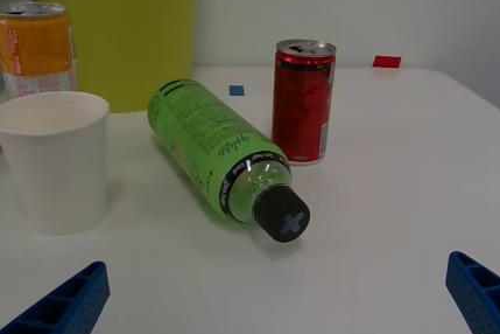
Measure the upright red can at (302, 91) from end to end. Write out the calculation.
Actual size ≈ 11.2 cm
Edge pixels: (298, 164), (306, 39)
Apparent size = sqrt((306 - 298)^2 + (164 - 39)^2) = 125 px
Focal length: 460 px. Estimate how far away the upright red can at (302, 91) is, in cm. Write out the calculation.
Depth = focal length * actual size / apparent size = 460 * 11.2 / 125 = 41.2 cm
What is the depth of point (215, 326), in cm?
25.1
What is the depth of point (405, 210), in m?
0.364
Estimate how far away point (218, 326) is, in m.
0.251
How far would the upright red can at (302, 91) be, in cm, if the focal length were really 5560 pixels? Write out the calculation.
Depth = focal length * actual size / apparent size = 5560 * 11.2 / 125 = 498.2 cm
